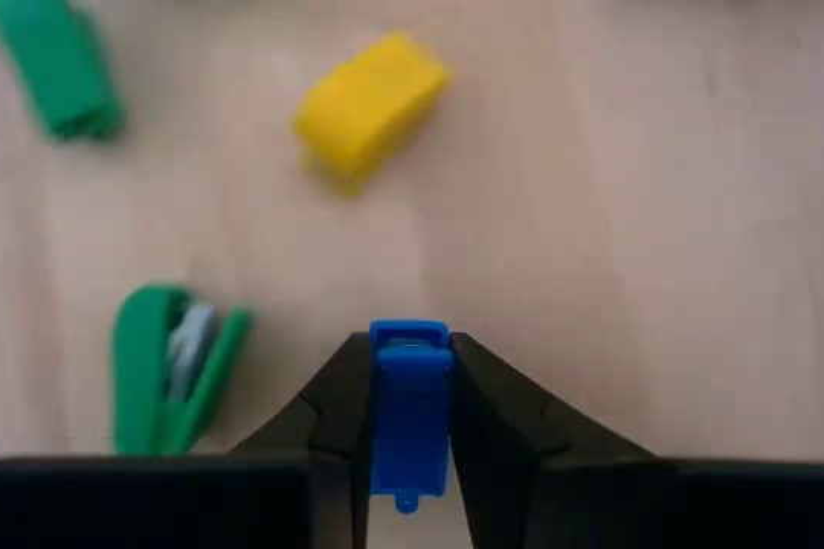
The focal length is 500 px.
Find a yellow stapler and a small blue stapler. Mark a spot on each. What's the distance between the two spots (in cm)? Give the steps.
Yellow stapler: pixel (370, 92), depth: about 10.8 cm
Small blue stapler: pixel (411, 400), depth: about 9.4 cm
Offset across the image: about 6.4 cm
Depth offset = 10.8 - 9.4 = 1.4 cm
Straight-line distance = sqrt(offset across the image^2 + depth offset^2) = sqrt(6.4^2 + 1.4^2) = 6.6 cm
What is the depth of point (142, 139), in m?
0.129
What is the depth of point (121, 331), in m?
0.108
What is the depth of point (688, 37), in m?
0.129
